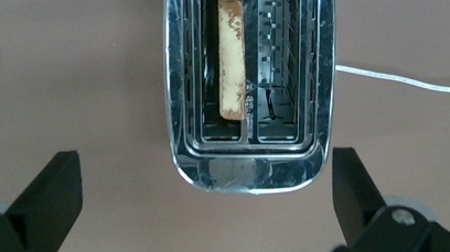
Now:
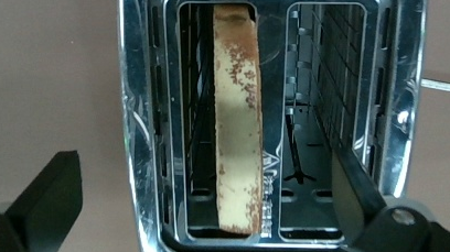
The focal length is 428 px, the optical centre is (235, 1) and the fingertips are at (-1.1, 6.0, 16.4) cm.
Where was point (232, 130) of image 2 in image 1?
[229, 51]
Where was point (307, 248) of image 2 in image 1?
[275, 148]
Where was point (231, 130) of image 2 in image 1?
[228, 51]
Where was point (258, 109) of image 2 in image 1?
[242, 41]
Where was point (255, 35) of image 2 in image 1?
[241, 6]
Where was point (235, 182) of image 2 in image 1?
[230, 79]
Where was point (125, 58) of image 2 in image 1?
[168, 25]
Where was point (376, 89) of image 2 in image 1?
[311, 44]
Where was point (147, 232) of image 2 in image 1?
[177, 137]
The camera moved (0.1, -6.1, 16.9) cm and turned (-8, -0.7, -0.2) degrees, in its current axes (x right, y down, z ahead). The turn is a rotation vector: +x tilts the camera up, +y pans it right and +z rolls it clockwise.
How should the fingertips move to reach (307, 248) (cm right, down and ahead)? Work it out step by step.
In image 1: (275, 148)
Lens distortion: small
Corrected for the turn = (275, 148) rotated by (8, 0.7, 0.2) degrees = (278, 84)
Shift in y = 84 - 248 = -164 px
Pixels from centre = 84 - 1 = 83 px
Depth = (focal length × move down - pixels from centre × move ahead) / shift = (428 × (-6.1) - 83 × 16.9) / (-164) = (-2610.8 - 1402.7) / (-164) = -4013.5 / (-164) = 24.5 cm
Right of the camera ≈ 4.2 cm
Down from the camera ≈ 14.3 cm
From the fingertips = (right, down, depth) - fingertips = (4.2, 14.3, 24.5) - (-1.1, 6.0, 16.4) = (5.3, 8.3, 8.1) cm
Between the fingers? no
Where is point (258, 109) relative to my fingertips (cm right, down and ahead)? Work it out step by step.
In image 1: (242, 41)
Lens distortion: small
Corrected for the turn = (242, 41) rotated by (8, 0.7, 0.2) degrees = (247, -19)
Shift in y = -19 - 109 = -128 px
Pixels from centre = -19 - 1 = -20 px
Depth = (focal length × move down - pixels from centre × move ahead) / shift = (428 × (-6.1) - (-20) × 16.9) / (-128) = (-2610.8 - (-338)) / (-128) = -2272.8 / (-128) = 17.8 cm
Right of the camera = (x - centre x) × depth / focal length = (258 - 235) × 17.8 / 428 = 1.0 cm
Down from the camera = (y - centre y) × depth / focal length = (109 - 1) × 17.8 / 428 = 4.5 cm
From the fingertips = (right, down, depth) - fingertips = (1.0, 4.5, 17.8) - (-1.1, 6.0, 16.4) = (2.1, -1.5, 1.4) cm
Between the fingers? maybe
